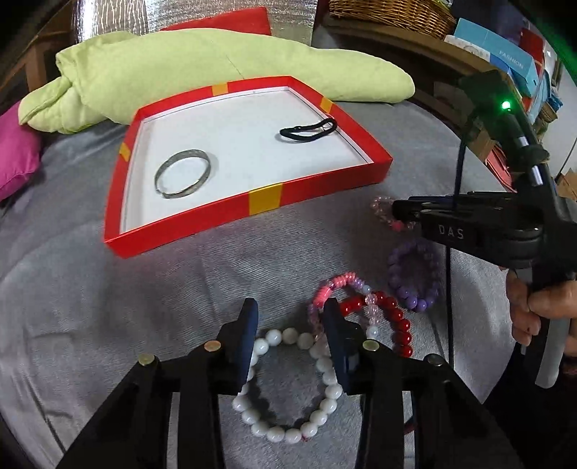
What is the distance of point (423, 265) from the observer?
6.29 inches

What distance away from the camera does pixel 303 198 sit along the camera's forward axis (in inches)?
7.31

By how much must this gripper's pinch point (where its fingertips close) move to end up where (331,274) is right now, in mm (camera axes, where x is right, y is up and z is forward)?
(30, 16, 21)

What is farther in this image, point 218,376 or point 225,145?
point 225,145

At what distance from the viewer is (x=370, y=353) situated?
0.234 ft

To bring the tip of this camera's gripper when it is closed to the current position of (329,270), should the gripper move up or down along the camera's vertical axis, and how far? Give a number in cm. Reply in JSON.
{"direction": "up", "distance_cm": 1.9}

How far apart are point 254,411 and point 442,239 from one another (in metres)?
0.144

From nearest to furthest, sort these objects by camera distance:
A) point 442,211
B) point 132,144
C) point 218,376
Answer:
point 218,376 → point 442,211 → point 132,144

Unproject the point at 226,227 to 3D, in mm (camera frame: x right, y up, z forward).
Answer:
(-49, 16, 168)

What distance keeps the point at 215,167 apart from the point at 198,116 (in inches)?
5.38

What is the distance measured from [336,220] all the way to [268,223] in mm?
55

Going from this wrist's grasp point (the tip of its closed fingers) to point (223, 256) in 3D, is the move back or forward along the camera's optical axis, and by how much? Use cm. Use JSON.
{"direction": "forward", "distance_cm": 2.3}

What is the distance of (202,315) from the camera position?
0.423 ft

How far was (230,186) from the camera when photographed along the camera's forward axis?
0.189 meters

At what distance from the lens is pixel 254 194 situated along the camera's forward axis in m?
0.155

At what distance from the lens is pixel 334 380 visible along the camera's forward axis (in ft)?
0.364

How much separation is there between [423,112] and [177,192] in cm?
59.8

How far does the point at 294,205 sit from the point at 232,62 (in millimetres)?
291

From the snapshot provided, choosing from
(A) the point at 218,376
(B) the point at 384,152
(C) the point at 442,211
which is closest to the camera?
(A) the point at 218,376

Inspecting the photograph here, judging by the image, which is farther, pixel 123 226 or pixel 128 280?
pixel 123 226

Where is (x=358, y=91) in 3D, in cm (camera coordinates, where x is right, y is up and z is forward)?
(13.9, 31.3, 34.6)

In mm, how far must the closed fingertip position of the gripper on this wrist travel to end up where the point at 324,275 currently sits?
36

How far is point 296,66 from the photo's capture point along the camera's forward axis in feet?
0.964

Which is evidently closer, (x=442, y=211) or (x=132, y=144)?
(x=442, y=211)

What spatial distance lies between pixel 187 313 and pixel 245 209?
0.087 metres

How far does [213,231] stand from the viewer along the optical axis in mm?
166

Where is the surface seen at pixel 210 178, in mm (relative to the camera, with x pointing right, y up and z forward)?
(-74, 66, 194)
